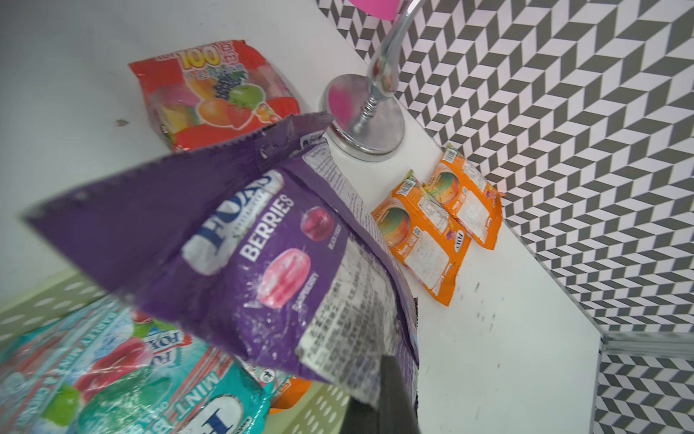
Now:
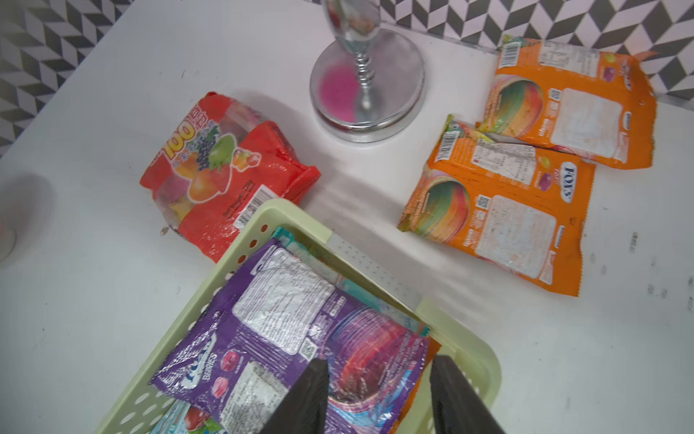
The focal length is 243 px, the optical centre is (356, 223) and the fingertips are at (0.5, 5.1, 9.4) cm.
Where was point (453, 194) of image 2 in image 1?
[402, 219]
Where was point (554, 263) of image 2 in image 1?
[441, 283]
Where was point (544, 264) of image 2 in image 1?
[437, 282]
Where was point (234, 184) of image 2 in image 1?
[250, 128]
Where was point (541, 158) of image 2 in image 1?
[450, 221]
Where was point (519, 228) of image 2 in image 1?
[431, 255]
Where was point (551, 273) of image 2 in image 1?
[439, 289]
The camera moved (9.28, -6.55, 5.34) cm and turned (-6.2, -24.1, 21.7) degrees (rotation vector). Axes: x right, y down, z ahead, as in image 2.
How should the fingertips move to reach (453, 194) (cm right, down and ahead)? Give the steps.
Match in image 1: (402, 219)
Lens distortion: small
Corrected for the turn = (402, 219) rotated by (6.2, 24.1, -21.7) degrees = (512, 147)
Shift in x = 512 - 453 = 59 px
Pixels from centre = 512 - 356 = 156 px
Depth = (focal length * move right - pixels from centre * move ahead) / shift = (243 * 9.28 - 156 * 5.34) / 59 = (2255.04 - 833.04) / 59 = 1422 / 59 = 24.1 cm
Right of the camera ~ 9.6 cm
Down from the camera ~ -2.7 cm
Offset = (right, down, depth) - fingertips = (9.6, -2.7, 24.1) - (0.5, 5.1, 9.4) = (9.1, -7.8, 14.7) cm
Would closing now pinch that exact spot? no
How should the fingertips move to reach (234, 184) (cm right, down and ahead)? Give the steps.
Match in image 1: (250, 128)
Lens distortion: small
Corrected for the turn = (250, 128) rotated by (6.2, 24.1, -21.7) degrees = (325, 134)
Shift in x = 325 - 234 = 91 px
Pixels from centre = 325 - 356 = -31 px
Depth = (focal length * move right - pixels from centre * move ahead) / shift = (243 * 9.28 - (-31) * 5.34) / 91 = (2255.04 - (-165.54)) / 91 = 2420.58 / 91 = 26.6 cm
Right of the camera ~ -13.4 cm
Down from the camera ~ -4.0 cm
Offset = (right, down, depth) - fingertips = (-13.4, -4.0, 26.6) - (0.5, 5.1, 9.4) = (-13.9, -9.1, 17.2) cm
Would closing now pinch that exact spot? no
